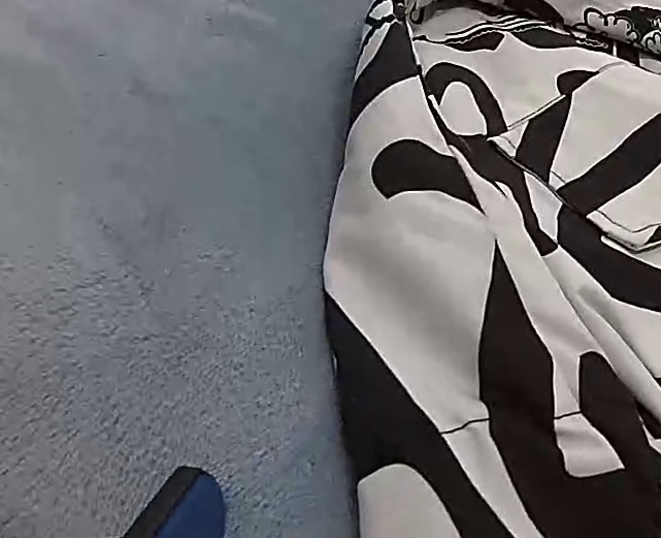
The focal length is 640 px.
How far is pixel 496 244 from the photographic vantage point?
0.141 metres

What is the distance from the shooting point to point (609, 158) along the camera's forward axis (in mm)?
192

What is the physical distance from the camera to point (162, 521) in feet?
0.306

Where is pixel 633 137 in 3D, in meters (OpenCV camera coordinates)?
(0.102, -0.047, 0.197)

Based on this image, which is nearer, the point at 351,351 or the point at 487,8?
the point at 351,351

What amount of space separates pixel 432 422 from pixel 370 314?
0.098 ft

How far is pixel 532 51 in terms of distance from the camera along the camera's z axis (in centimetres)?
23.5

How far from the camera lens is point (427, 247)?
0.140 metres

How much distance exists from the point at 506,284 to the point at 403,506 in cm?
5.5

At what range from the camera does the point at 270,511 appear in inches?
4.58

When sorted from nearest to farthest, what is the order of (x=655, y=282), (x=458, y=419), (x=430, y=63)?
(x=458, y=419)
(x=655, y=282)
(x=430, y=63)

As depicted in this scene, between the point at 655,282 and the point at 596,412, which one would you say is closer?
the point at 596,412

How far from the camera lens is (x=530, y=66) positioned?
0.744 ft

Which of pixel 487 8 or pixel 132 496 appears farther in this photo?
pixel 487 8

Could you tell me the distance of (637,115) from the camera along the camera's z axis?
0.204 meters

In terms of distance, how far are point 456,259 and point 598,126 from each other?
103 mm

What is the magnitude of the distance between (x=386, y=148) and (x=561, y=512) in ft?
0.326

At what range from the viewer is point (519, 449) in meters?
0.108

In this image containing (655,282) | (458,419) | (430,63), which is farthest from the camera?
(430,63)

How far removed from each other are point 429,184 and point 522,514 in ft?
0.269

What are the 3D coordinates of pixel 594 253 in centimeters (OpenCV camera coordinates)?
(7.2, -0.5, 16.4)

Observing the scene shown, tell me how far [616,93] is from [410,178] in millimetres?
111

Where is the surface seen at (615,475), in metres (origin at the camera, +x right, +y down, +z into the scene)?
(0.051, 0.038, 0.103)
